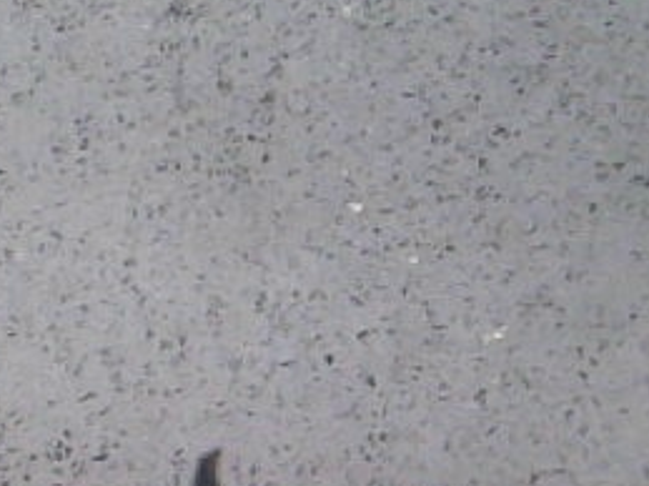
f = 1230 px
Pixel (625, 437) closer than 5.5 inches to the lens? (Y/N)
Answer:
N
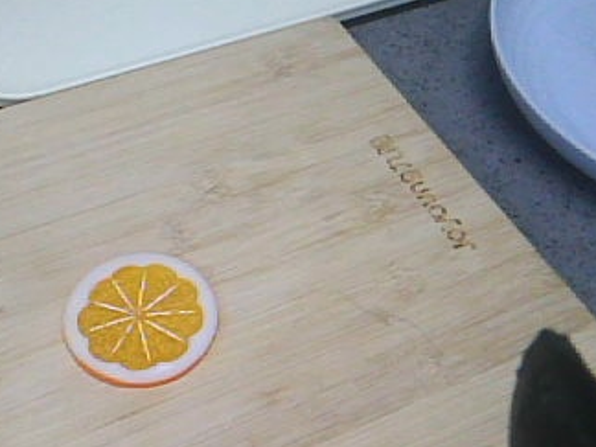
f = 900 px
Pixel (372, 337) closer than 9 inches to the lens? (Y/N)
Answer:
N
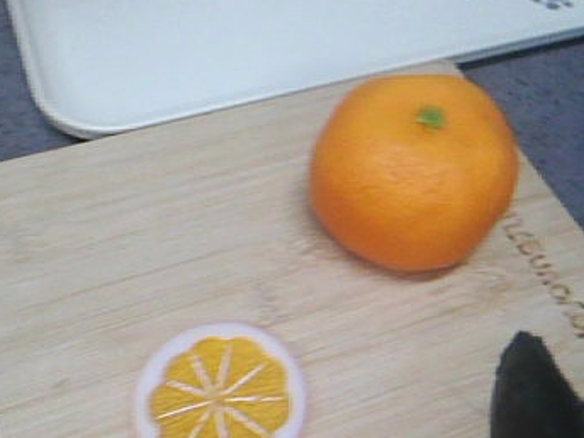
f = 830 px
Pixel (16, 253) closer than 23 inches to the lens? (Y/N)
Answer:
Y
